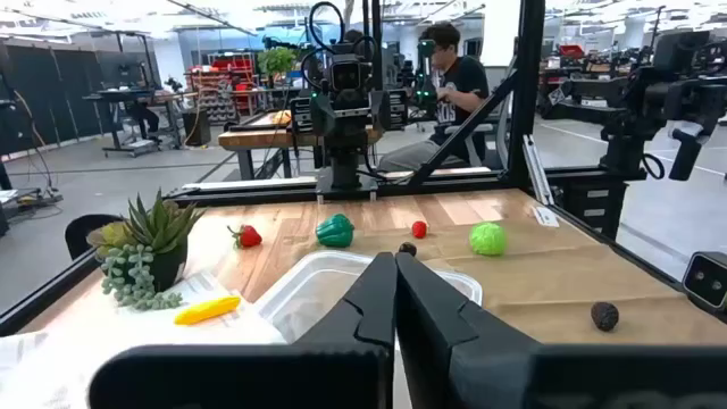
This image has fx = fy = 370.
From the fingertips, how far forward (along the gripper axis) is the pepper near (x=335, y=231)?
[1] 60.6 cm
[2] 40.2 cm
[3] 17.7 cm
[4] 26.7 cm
2
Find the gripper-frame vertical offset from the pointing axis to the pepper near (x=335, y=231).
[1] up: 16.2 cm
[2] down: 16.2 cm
2
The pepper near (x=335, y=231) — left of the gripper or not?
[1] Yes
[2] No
1
